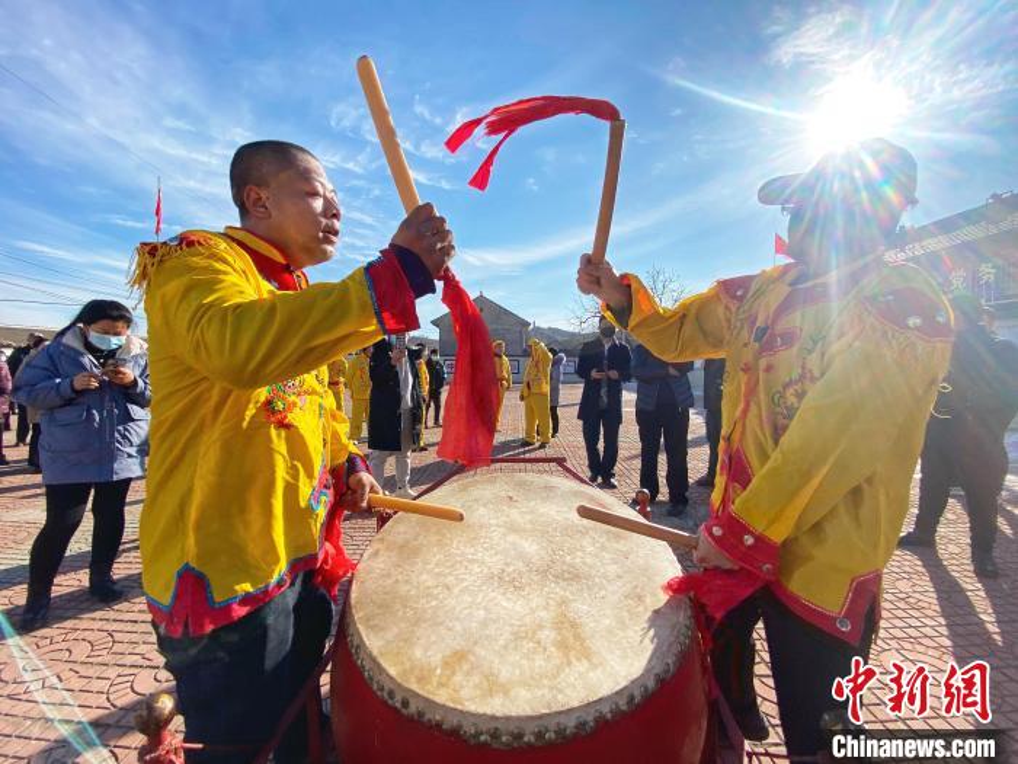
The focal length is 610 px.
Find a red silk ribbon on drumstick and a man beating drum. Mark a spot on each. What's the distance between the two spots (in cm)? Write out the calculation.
Red silk ribbon on drumstick: pixel (469, 382), depth ≈ 129.4 cm
Man beating drum: pixel (809, 422), depth ≈ 124.1 cm
Offset across the image ≈ 69.8 cm
Depth offset = 129.4 - 124.1 = 5.3 cm
Straight-line distance = √(offset across the image² + depth offset²) = √(69.8² + 5.3²) = 70.0 cm
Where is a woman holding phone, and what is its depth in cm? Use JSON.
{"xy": [85, 443], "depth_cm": 271.5}
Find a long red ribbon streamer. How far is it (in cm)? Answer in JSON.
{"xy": [522, 118], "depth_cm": 138.6}
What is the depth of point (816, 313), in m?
1.389
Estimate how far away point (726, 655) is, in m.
1.705
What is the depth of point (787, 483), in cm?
123.2
